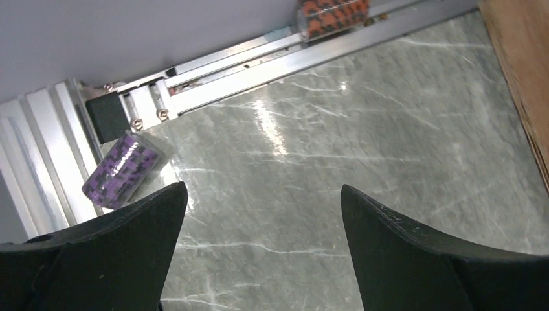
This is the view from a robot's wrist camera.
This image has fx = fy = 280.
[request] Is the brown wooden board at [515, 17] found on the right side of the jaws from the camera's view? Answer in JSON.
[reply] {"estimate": true}
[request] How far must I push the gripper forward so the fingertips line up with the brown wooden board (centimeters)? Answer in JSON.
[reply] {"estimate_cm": 22.1}
